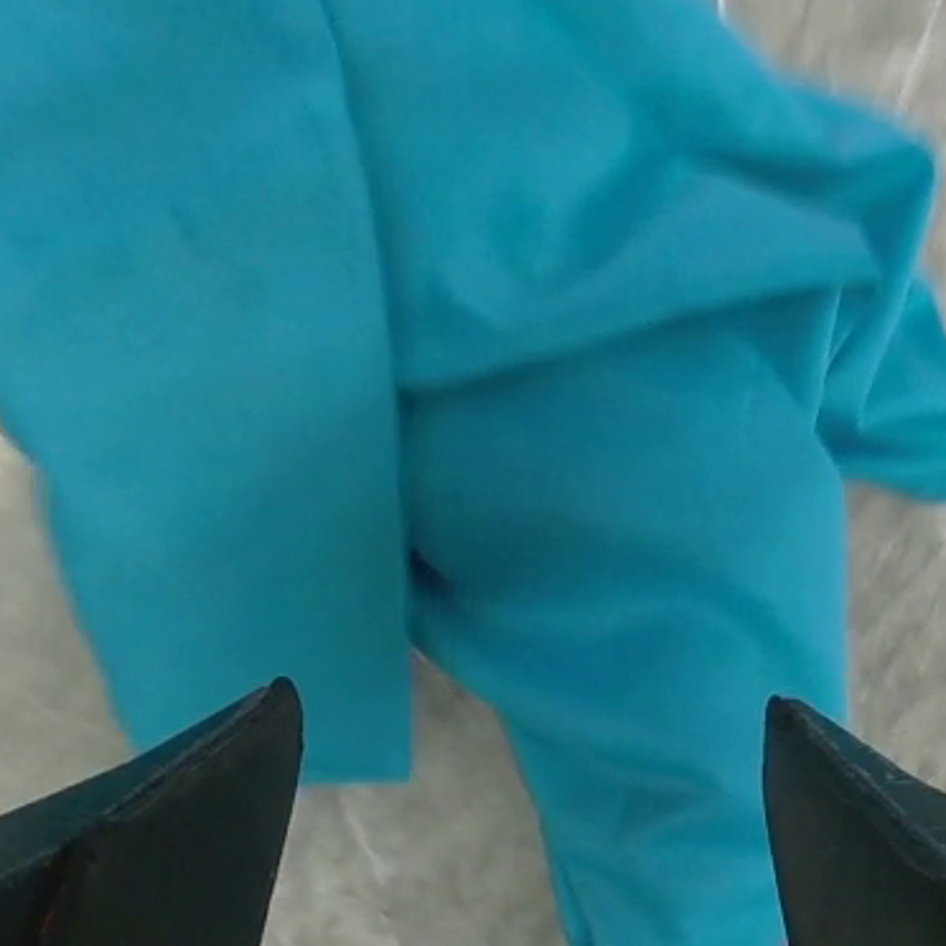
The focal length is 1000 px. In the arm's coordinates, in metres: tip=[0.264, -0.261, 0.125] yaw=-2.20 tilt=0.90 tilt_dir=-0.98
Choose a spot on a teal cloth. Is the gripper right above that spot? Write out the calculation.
Teal cloth: pixel (479, 321)
Where the gripper would land: (397, 654)
Gap right in the picture ≈ 0.017 m
Gap up in the picture ≈ 0.075 m
Picture right, in the arm's axes = (cos(yaw), sin(yaw)) = (cos(-2.20), sin(-2.20)) = (-0.589, -0.808)
Picture up, in the arm's axes = (-sin(yaw), cos(yaw)) = (0.808, -0.589)
Move = gap right × picture right + gap up × picture up = 0.017 × (-0.589, -0.808) + 0.075 × (0.808, -0.589) = (0.051, -0.058) m
Target = tip + move = (0.264, -0.261) + (0.051, -0.058) = (0.315, -0.319) m
Length of the move = √(0.051² + (-0.058)²) = 0.077 m
Lined up (within 0.02 m)? 0.077 ≥ 0.02, so no
